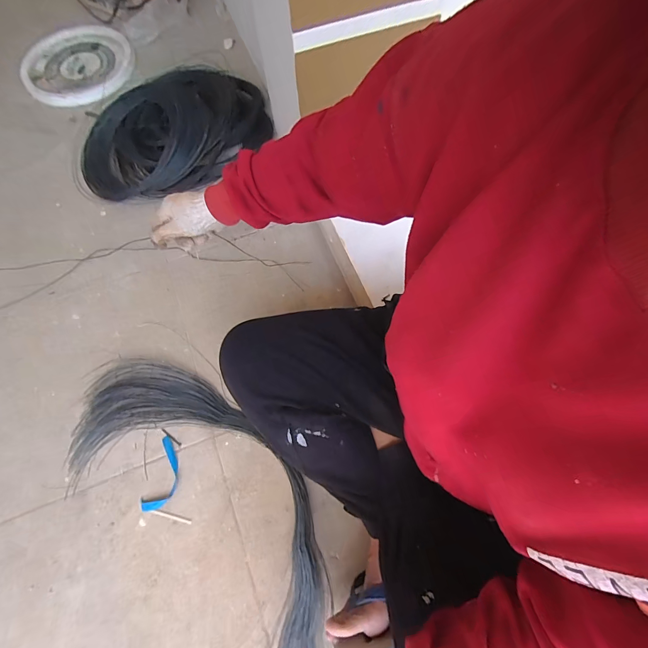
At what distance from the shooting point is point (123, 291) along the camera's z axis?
667 mm

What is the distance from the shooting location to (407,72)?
8.59 inches

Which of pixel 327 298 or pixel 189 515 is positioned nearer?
pixel 189 515

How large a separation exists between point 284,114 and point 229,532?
2.575ft

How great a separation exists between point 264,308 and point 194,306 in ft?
0.470

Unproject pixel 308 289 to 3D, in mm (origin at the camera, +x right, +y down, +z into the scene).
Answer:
(-32, -71, 681)

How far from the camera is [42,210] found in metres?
0.738

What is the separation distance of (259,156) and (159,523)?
1.950 ft

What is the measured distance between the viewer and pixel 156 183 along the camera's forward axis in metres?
0.705

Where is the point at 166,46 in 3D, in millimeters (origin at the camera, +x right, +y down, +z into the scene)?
(-390, -688, 811)

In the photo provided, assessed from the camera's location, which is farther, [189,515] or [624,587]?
[189,515]

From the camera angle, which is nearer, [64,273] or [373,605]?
[373,605]

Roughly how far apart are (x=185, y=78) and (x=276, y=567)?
3.302 ft

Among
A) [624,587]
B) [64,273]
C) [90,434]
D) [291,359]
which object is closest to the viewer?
[624,587]

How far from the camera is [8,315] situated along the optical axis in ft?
2.189

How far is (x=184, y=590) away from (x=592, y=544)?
1.906ft

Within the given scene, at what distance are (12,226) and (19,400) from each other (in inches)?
15.71

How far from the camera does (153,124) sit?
74.1 centimetres

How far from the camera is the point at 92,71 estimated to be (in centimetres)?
84.1

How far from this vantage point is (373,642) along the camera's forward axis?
0.434 meters

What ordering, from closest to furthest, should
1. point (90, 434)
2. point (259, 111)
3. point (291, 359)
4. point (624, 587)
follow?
point (624, 587), point (291, 359), point (90, 434), point (259, 111)

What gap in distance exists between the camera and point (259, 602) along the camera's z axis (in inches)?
20.25

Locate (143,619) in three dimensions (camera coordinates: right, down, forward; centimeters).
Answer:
(-27.8, 45.6, 50.4)
